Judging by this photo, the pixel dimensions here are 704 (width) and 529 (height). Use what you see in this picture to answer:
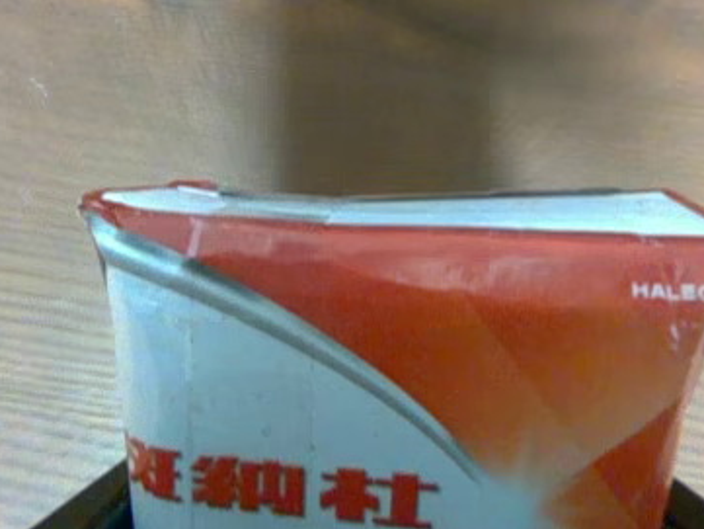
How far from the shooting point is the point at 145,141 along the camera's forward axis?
16.5 cm

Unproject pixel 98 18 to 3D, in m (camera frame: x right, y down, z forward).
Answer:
(-0.064, -0.062, 0.158)

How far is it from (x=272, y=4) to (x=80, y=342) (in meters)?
0.105

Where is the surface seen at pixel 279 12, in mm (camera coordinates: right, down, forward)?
(-18, -63, 156)

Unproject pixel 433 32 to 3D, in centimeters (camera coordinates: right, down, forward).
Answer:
(2.1, -5.8, 15.6)

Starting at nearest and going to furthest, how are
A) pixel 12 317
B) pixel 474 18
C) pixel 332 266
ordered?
pixel 332 266
pixel 474 18
pixel 12 317

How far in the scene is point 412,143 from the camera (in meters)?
0.162

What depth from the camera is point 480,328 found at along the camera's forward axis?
0.058m

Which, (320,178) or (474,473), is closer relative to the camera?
(474,473)

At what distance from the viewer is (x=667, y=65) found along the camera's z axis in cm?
15.6

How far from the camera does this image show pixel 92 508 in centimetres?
7.2

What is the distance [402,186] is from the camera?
0.165m

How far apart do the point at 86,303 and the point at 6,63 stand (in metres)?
0.065

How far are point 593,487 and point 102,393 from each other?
0.153 metres

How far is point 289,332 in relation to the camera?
0.060 m

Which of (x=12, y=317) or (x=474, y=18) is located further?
(x=12, y=317)

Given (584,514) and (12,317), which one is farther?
(12,317)

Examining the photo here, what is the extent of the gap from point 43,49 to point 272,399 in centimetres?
13.9

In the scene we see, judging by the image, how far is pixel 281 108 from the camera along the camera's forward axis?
0.530ft

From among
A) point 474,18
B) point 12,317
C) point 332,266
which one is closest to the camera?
point 332,266

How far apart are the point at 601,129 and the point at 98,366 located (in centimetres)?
15.0

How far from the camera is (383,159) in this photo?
164 millimetres

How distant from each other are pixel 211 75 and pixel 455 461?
128mm
